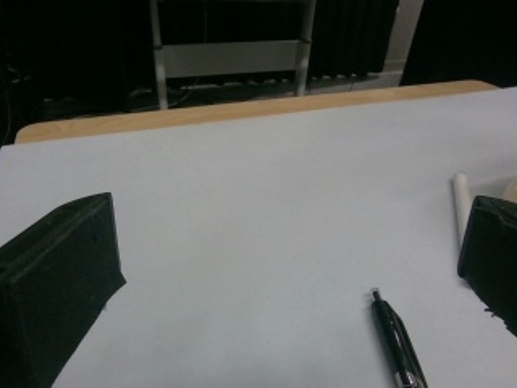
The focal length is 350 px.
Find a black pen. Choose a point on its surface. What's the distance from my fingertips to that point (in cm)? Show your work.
Where the fingertips would meet: at (285, 217), depth ≈ 11.4 cm
Black pen: at (406, 369), depth ≈ 17.6 cm
Forward = object depth - fingertip depth = 17.6 - 11.4 = 6.2 cm
Right of the fingertips ≈ 6.7 cm
Down from the fingertips ≈ 8.1 cm
Total distance = sqrt(forward^2 + right^2 + down^2) = sqrt(6.2^2 + 6.7^2 + 8.1^2) = 12.2 cm
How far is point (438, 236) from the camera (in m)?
0.273
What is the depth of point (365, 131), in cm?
42.4
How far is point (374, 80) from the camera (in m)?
2.744
